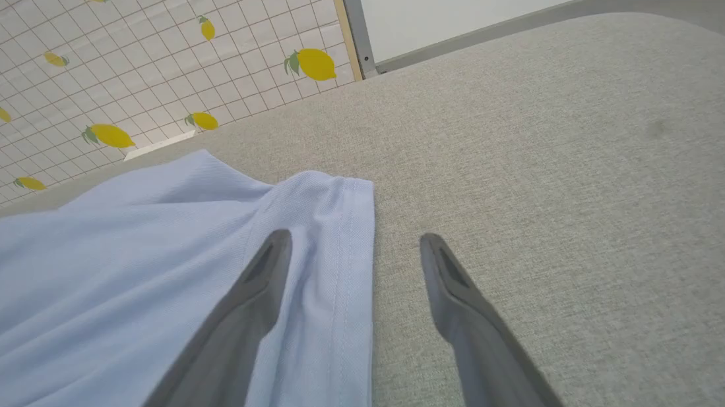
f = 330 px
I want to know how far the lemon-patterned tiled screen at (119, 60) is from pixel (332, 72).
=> about 0.464 m
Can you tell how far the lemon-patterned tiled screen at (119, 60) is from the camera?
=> about 0.667 m
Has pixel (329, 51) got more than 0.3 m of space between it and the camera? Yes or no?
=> yes
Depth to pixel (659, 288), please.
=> about 0.144 m
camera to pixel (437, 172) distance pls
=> about 0.215 m
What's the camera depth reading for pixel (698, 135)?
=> about 0.196 m
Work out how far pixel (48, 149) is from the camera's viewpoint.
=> about 0.777 m
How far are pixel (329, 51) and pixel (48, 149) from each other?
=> about 0.765 m
